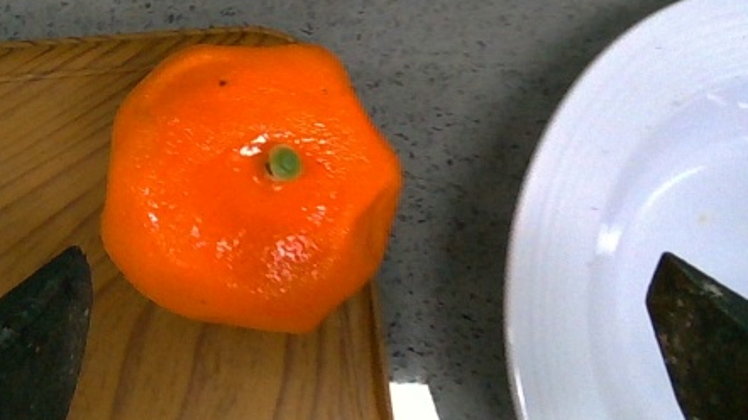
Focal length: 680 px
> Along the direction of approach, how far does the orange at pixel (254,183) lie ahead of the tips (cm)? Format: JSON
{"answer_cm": 4.2}
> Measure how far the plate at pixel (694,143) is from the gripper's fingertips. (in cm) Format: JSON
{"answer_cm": 17.6}
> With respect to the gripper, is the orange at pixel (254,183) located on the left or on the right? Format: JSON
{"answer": "left"}
